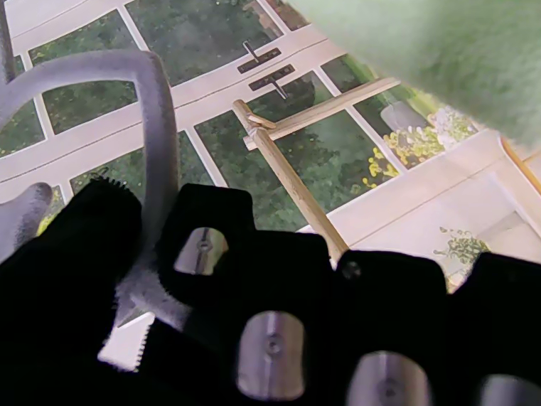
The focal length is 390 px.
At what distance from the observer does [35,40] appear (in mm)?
629

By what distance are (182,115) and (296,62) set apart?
0.195 m

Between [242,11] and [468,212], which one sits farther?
[242,11]

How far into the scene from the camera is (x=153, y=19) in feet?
2.100

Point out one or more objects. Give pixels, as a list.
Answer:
- hanger [70, 65]

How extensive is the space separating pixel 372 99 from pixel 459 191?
0.174m

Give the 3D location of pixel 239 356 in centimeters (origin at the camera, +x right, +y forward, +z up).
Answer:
(-0.5, 6.4, -2.5)

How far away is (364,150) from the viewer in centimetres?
53.3

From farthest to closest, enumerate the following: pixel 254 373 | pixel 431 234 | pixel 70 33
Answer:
pixel 70 33
pixel 431 234
pixel 254 373

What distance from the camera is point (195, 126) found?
1.800 ft

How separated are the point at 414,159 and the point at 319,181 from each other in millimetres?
136

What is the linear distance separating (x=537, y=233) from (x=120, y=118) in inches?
23.08

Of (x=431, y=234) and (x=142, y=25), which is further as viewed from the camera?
(x=142, y=25)

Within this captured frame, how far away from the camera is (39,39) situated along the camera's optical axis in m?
0.631

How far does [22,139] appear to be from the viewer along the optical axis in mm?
552

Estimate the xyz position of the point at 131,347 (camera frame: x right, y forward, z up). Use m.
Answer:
(-0.154, 0.426, -0.159)

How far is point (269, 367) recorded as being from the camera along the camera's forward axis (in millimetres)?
62

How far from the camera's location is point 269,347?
63 millimetres
